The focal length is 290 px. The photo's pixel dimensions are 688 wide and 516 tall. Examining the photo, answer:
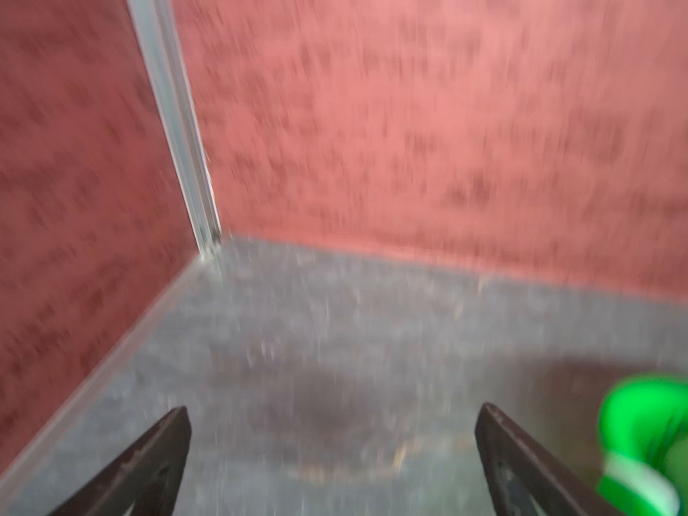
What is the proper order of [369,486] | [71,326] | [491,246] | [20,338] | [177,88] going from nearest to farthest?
[369,486] < [20,338] < [71,326] < [177,88] < [491,246]

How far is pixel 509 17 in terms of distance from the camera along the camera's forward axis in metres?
0.313

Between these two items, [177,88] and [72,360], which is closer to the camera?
[72,360]

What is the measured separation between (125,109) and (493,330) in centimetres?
53.4

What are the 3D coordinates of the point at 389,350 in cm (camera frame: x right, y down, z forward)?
(5.4, 10.4, 35.2)

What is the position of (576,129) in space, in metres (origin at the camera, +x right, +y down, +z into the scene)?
(0.279, -0.145, 0.361)

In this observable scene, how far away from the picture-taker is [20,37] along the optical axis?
23.8 cm

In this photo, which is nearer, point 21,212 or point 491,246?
point 21,212

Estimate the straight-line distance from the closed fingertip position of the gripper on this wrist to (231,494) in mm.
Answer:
213

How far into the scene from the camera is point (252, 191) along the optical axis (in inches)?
19.26

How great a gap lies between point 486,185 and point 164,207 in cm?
47.7

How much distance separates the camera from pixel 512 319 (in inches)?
15.85

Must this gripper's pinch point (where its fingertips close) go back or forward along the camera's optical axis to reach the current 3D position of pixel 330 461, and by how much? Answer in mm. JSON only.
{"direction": "forward", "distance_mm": 165}

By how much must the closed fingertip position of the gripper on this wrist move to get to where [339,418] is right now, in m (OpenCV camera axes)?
(0.000, 0.098, 0.194)

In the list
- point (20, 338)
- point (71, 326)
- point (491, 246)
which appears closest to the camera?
point (20, 338)

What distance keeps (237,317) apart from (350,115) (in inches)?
11.60

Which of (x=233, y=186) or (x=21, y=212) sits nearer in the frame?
(x=21, y=212)

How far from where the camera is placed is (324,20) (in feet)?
1.115

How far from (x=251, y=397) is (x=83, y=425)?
155 millimetres

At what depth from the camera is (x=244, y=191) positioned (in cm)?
49.2

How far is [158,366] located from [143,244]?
6.99 inches

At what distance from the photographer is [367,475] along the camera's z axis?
9.99 inches

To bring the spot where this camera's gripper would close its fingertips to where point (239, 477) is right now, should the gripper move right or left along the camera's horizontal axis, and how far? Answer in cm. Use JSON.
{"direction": "left", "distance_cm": 8.5}

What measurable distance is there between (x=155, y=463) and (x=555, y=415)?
1.204ft

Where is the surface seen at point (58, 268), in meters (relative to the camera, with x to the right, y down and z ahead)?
(-0.303, 0.011, 0.294)

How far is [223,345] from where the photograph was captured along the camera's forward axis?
342 millimetres

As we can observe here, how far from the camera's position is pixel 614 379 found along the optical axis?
344mm
